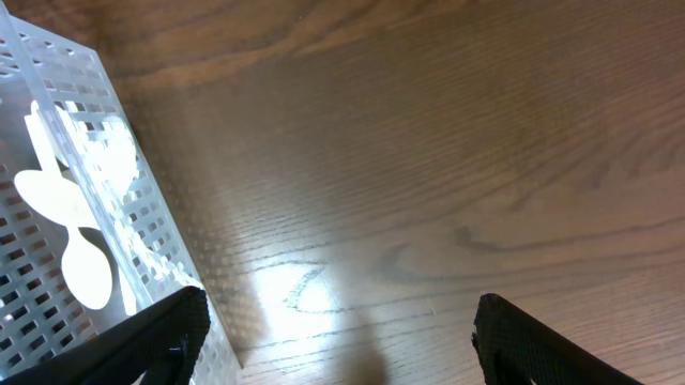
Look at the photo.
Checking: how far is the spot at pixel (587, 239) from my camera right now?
31.9 centimetres.
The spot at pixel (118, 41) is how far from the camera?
27.3 centimetres.
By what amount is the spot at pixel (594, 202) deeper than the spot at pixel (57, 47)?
8.7 centimetres.
